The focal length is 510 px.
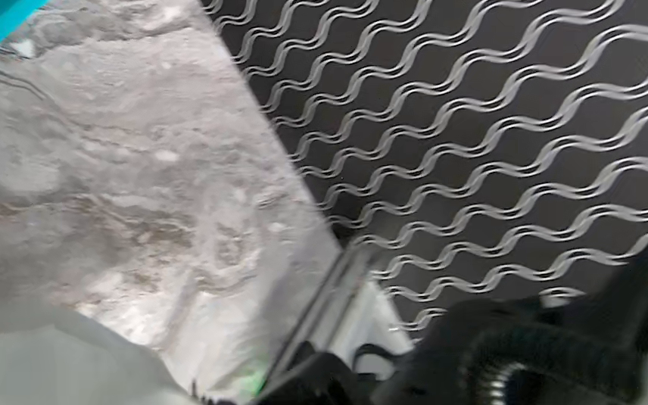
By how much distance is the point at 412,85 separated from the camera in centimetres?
65.3

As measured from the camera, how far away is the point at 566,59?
1.927ft

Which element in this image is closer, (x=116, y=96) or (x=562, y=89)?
(x=116, y=96)

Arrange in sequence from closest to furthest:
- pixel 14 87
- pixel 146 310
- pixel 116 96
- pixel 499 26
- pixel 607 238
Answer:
pixel 14 87, pixel 146 310, pixel 116 96, pixel 499 26, pixel 607 238

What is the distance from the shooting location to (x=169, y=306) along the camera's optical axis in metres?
0.478

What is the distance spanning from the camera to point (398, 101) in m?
0.670

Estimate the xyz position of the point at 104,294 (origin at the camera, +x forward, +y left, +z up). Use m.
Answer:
(0.422, 0.192, -0.076)

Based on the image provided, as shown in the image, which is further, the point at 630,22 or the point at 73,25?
the point at 630,22

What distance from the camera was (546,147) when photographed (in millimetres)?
632

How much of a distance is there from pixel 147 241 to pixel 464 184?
0.401m

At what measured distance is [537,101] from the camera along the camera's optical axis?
2.014 ft

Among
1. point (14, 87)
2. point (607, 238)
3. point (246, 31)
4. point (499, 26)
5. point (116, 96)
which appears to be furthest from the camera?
point (246, 31)

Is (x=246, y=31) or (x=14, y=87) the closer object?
(x=14, y=87)

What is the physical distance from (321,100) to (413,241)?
0.723ft

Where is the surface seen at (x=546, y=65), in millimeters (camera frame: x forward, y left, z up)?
(596, -228, 141)

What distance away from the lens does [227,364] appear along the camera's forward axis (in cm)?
52.1

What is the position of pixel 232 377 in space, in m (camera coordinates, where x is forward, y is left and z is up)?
(0.521, 0.097, -0.163)

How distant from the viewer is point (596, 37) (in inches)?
22.46

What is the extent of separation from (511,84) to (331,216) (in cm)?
29.3

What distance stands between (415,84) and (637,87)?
212 mm

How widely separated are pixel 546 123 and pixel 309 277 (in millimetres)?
319

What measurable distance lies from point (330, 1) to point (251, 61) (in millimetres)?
144

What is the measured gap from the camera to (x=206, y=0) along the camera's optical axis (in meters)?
0.707
